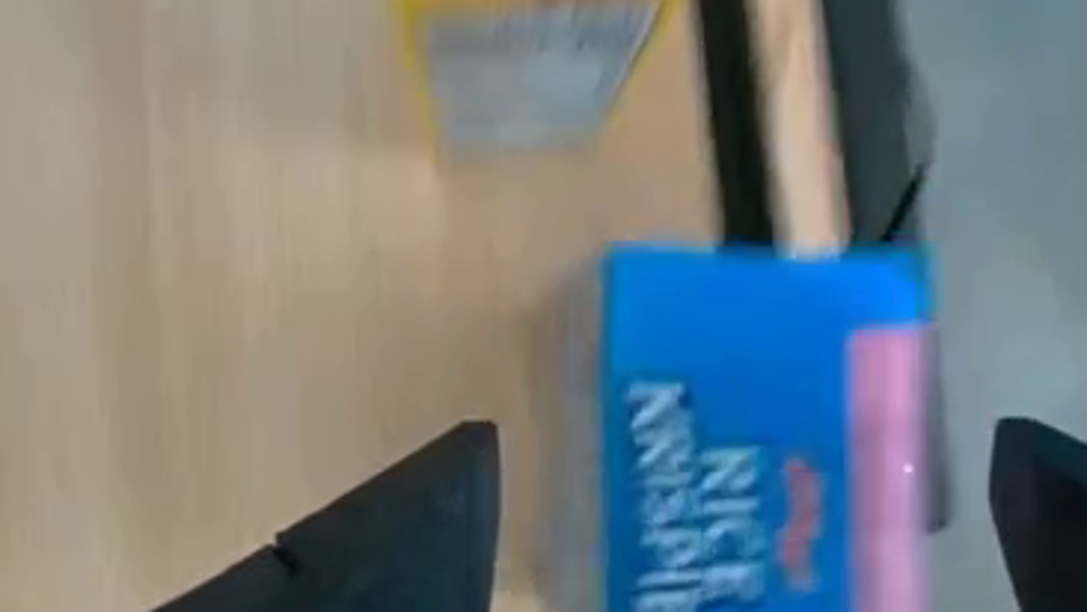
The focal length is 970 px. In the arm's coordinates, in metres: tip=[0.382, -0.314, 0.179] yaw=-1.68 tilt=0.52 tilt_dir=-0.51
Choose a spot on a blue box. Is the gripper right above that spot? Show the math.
Blue box: at (741, 548)
Spot straight below the gripper: (733, 456)
Error right in the image ≈ 0.000 m
Error up in the image ≈ -0.011 m
Image right, in the arm's axes = (cos(yaw), sin(yaw)) = (cos(-1.68), sin(-1.68)) = (-0.109, -0.994)
Image up, in the arm's axes = (-sin(yaw), cos(yaw)) = (0.994, -0.109)
Move = error right * image right + error up * image up = 0.000 * (-0.109, -0.994) + (-0.011) * (0.994, -0.109) = (-0.011, 0.001) m
Target = tip + move = (0.382, -0.314) + (-0.011, 0.001) = (0.371, -0.313) m
Distance to move = sqrt((-0.011)^2 + 0.001^2) = 0.011 m
Lined up (within 0.02 m)? 0.011 < 0.02, so yes
